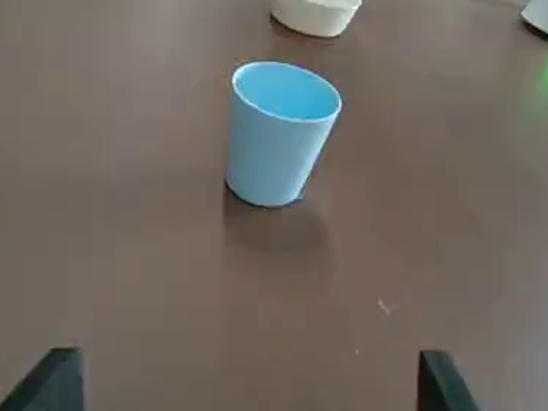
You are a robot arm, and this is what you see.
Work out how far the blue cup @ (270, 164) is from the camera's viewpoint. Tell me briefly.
Looks like 38.6 centimetres.
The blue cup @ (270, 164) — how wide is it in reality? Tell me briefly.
6.4 centimetres
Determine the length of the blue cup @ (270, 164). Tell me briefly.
10.3 centimetres.
